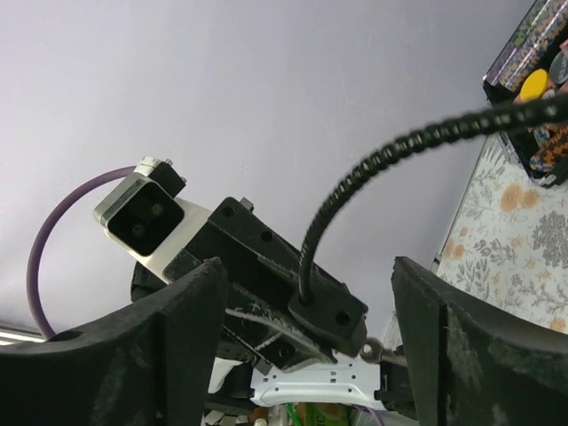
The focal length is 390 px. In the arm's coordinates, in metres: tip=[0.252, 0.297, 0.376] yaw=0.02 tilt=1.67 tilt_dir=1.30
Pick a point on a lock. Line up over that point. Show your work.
Lock: pixel (331, 311)
Spot straight below the gripper: right of the image
Gap right in the image ≈ -0.030 m
Gap up in the image ≈ 0.010 m
Image right, in the arm's axes = (cos(yaw), sin(yaw)) = (cos(0.02), sin(0.02)) = (1.000, 0.020)
Image up, in the arm's axes = (-sin(yaw), cos(yaw)) = (-0.020, 1.000)
Move = gap right × image right + gap up × image up = -0.030 × (1.000, 0.020) + 0.010 × (-0.020, 1.000) = (-0.030, 0.009) m
New position = tip + move = (0.252, 0.297) + (-0.030, 0.009) = (0.222, 0.306) m
Length of the move = √((-0.030)² + 0.009²) = 0.031 m
Lined up before the move (within 0.02 m)? 0.031 ≥ 0.02, so no
